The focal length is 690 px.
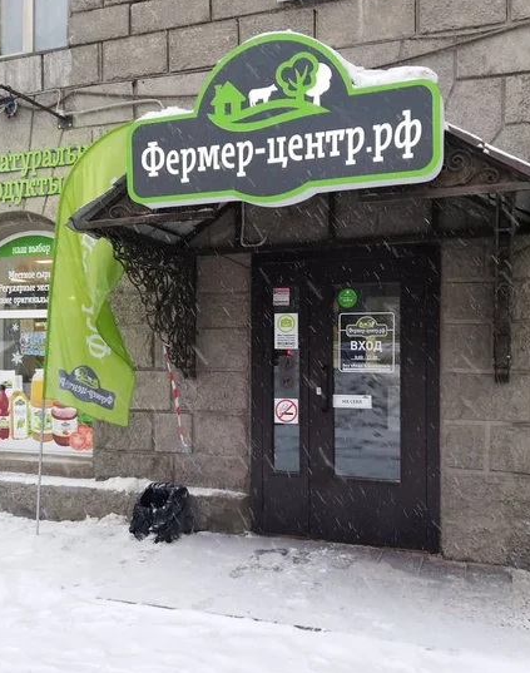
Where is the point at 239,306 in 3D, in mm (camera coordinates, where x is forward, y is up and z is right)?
(5762, 249, -208)

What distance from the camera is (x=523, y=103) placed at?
499cm

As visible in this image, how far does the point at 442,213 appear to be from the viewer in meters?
5.21

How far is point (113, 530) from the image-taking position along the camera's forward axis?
5767mm

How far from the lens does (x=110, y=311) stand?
5.76 m

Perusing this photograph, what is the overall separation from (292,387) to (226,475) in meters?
0.93

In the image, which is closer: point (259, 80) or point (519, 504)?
point (259, 80)

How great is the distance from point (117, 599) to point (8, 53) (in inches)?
211

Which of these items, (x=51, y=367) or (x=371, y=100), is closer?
(x=371, y=100)

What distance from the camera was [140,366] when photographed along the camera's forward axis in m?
6.09

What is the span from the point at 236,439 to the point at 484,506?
2007mm

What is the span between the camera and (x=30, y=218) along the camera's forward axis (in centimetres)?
664

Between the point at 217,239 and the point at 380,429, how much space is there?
2051 millimetres

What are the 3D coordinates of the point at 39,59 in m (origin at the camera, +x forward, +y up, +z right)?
(6.45, 2.57, -2.09)

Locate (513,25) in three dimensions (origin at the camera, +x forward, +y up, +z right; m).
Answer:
(4.99, 2.21, 1.77)

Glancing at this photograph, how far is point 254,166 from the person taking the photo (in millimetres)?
4156

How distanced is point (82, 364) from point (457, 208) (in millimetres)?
3122

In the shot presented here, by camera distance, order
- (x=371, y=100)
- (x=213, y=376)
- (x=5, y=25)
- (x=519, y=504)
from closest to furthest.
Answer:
(x=371, y=100) < (x=519, y=504) < (x=213, y=376) < (x=5, y=25)

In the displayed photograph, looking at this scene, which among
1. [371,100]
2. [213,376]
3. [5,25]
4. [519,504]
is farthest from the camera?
[5,25]

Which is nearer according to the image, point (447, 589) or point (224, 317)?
point (447, 589)

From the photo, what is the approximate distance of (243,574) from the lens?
15.9 feet

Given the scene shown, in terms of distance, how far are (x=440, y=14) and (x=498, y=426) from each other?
306cm

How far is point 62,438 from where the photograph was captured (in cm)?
666
